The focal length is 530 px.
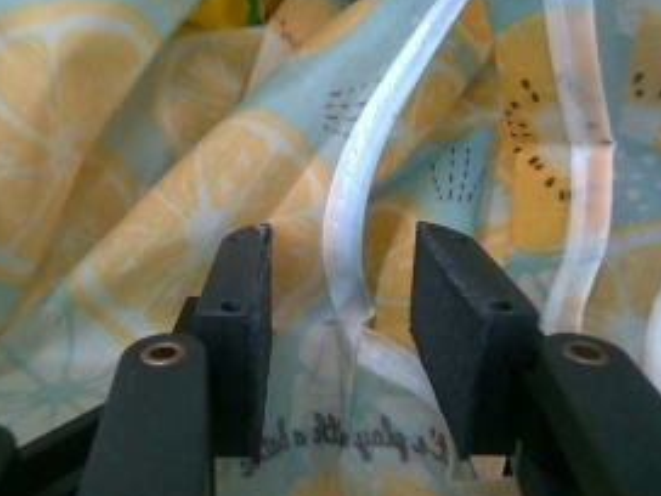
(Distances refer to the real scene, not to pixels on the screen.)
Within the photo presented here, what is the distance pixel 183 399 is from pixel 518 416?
0.044 metres

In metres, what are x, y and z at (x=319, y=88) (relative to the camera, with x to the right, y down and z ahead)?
(-0.003, -0.040, 0.132)

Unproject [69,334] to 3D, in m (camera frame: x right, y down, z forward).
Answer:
(-0.056, 0.019, 0.109)

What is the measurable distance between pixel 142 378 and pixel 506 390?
0.157 ft

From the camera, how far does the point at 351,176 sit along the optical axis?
11.0 cm

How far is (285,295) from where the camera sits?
11.9 centimetres

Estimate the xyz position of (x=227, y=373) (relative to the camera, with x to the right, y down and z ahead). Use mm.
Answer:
(-15, 18, 76)

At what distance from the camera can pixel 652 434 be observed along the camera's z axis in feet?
0.179

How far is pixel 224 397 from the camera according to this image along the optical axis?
0.251 ft

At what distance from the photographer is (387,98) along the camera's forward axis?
12.7 cm

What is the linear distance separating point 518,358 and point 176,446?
0.045 metres

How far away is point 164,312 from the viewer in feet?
0.370

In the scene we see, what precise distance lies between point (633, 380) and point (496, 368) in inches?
0.61

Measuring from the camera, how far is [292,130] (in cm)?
13.1

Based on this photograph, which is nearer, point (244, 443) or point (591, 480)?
point (591, 480)

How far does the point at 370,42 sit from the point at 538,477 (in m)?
0.105

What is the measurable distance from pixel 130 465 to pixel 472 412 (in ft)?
0.152

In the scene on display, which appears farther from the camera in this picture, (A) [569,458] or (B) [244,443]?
(B) [244,443]

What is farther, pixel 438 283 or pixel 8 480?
pixel 438 283

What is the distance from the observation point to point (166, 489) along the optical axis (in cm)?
5.0

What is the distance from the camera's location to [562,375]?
0.207 feet
